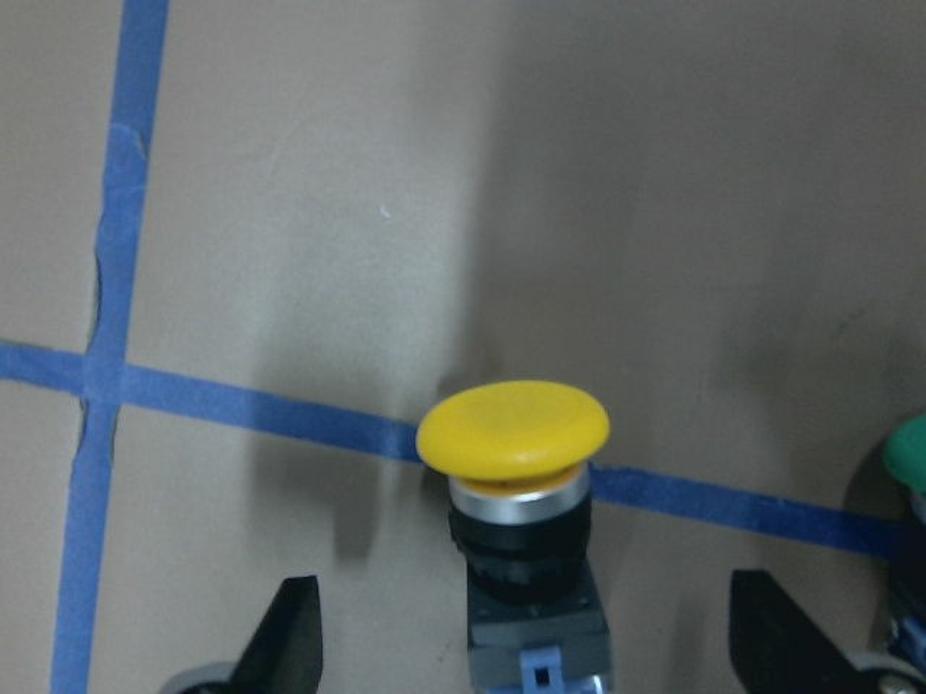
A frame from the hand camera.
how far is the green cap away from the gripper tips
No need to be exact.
92 millimeters

